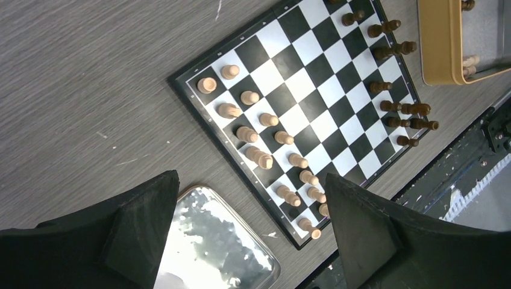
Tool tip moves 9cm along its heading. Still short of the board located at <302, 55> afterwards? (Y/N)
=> Y
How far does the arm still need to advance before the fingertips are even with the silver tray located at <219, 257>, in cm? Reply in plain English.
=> 2.3cm or so.
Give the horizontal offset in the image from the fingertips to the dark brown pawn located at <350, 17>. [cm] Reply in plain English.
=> 12.2cm right, more or less.
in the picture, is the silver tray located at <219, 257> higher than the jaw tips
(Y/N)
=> N.
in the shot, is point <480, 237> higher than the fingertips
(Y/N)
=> N.
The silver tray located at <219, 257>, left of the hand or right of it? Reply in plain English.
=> From what I can see, left.
